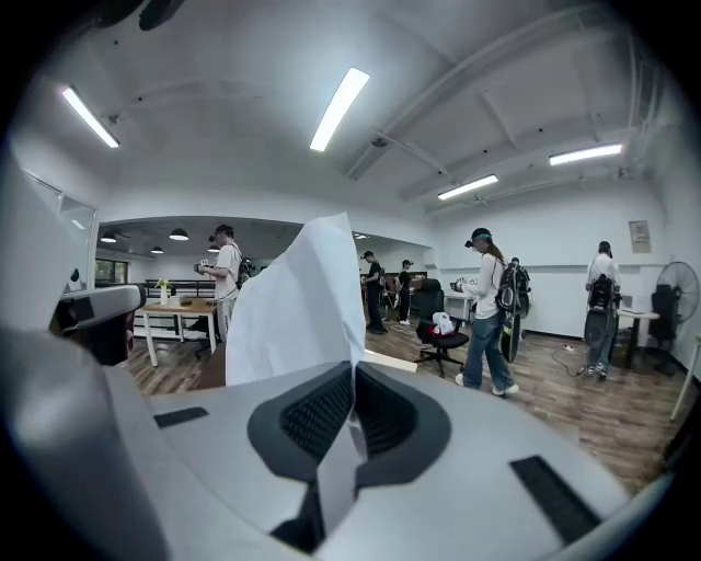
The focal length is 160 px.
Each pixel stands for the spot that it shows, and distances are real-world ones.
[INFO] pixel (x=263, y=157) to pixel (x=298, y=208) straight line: 126.2 centimeters
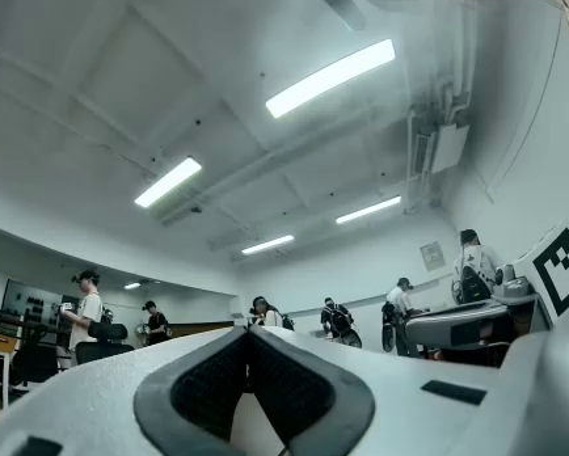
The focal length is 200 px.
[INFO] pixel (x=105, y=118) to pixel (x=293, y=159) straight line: 276.4 centimeters
